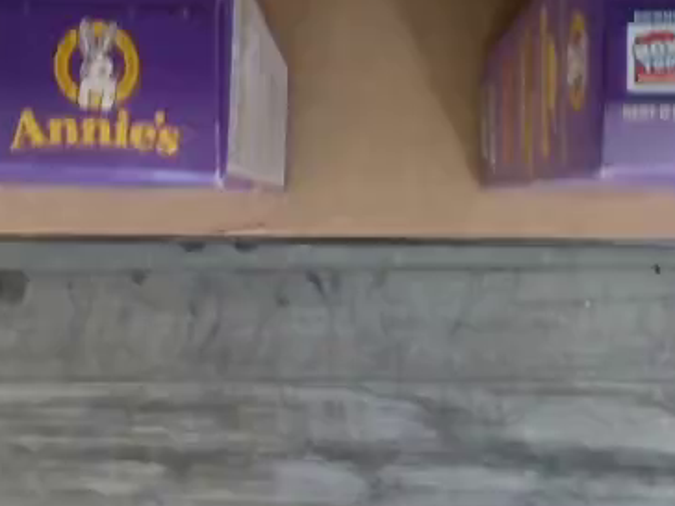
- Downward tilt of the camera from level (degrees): 86 deg
